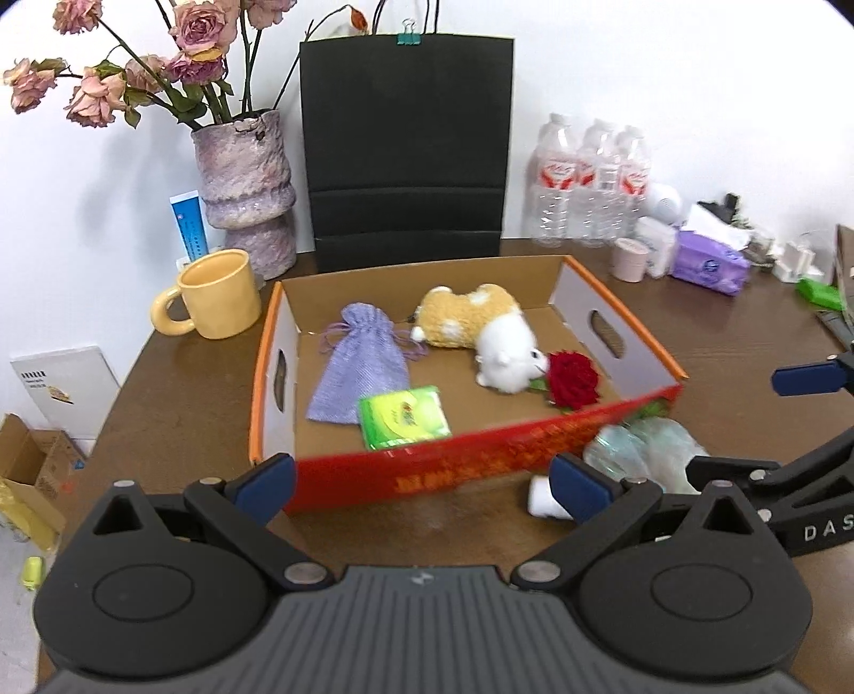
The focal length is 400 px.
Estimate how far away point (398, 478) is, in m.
0.257
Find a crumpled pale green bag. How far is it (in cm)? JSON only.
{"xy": [640, 443], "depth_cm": 26.0}
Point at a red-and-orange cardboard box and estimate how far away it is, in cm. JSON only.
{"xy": [480, 470], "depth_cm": 27.5}
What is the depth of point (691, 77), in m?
0.459
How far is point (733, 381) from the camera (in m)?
0.371
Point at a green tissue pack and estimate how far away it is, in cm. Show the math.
Position in the image: (403, 417)
Edges: (360, 426), (442, 410)
Size in pixels = sqrt((442 - 360)^2 + (426 - 410)^2) = 84 px
Actual size ≈ 6.6 cm
Depth = focal length * actual size / size in pixels = 400 * 6.6 / 84 = 31.4 cm
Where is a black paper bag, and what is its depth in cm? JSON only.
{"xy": [406, 143], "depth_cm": 42.9}
